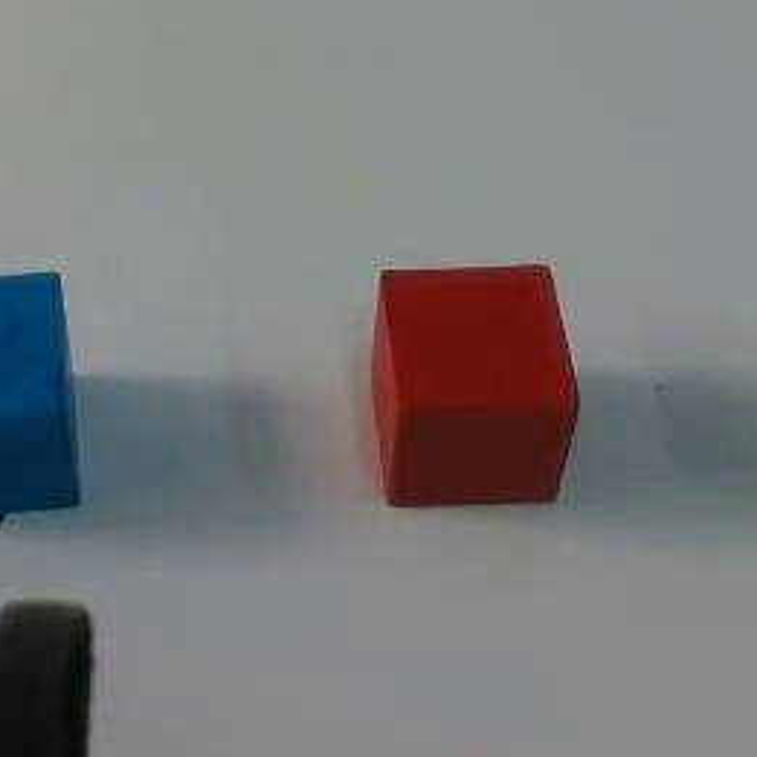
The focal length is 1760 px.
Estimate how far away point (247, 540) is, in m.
0.482
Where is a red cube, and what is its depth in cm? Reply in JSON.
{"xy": [474, 369], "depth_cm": 45.7}
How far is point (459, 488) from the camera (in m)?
0.481
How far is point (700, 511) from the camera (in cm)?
48.5
